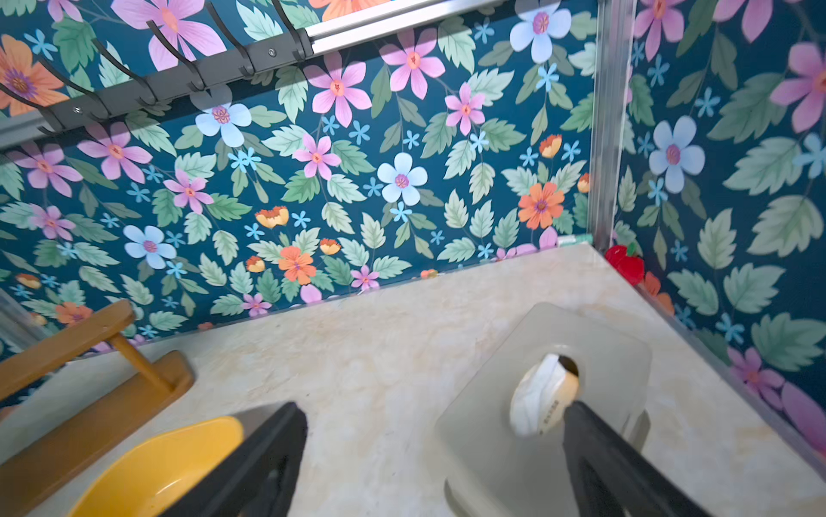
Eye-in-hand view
the grey-beige box located at <513, 448> offset from gripper (L/R):
68 mm to the right
tool-frame up/down offset to the grey-beige box located at <513, 448>:
121 mm down
the grey-beige box located at <513, 448> camera range:
208 mm
